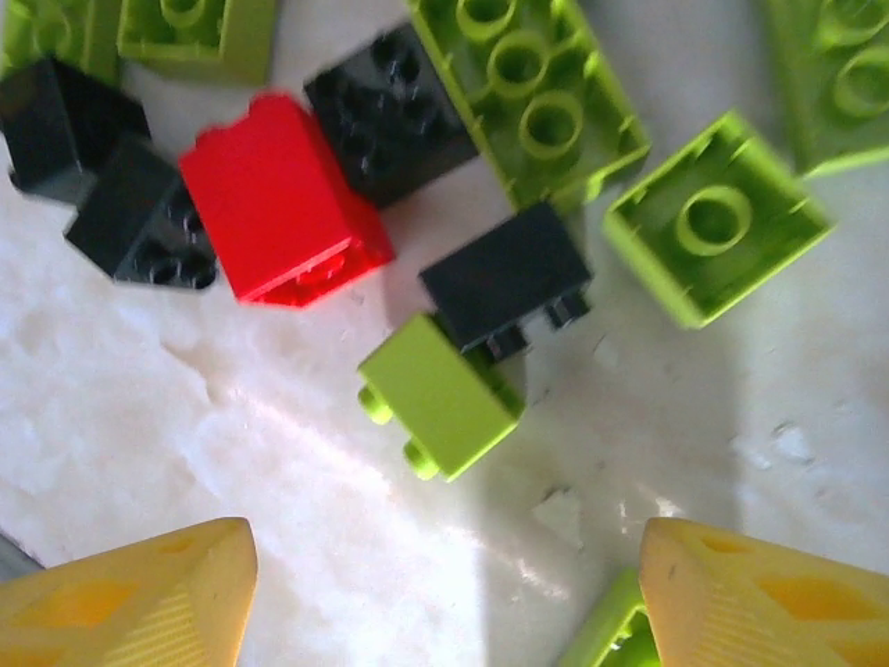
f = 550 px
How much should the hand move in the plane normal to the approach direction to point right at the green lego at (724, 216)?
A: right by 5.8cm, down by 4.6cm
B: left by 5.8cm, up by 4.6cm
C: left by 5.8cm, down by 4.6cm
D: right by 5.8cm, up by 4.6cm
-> D
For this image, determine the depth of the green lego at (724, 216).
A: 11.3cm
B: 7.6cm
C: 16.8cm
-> A
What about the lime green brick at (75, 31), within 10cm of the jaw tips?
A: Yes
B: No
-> B
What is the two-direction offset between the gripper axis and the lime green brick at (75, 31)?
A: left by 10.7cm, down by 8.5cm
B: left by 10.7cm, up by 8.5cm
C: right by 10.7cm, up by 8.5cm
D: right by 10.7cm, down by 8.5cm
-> B
